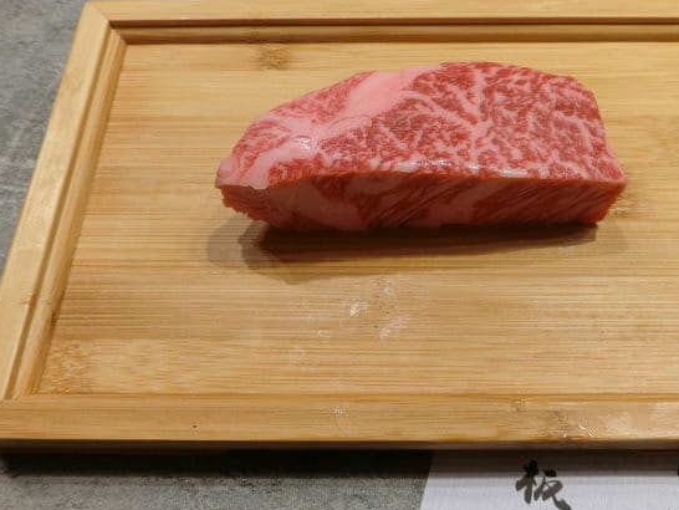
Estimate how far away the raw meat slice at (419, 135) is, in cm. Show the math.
Edge pixels: (217, 173), (619, 163)
True size: about 15.7 cm
Apparent size = sqrt((619 - 217)^2 + (173 - 163)^2) = 402 px
Focal length: about 720 px
Distance = focal length * true size / apparent size = 720 * 15.7 / 402 = 28.1 cm
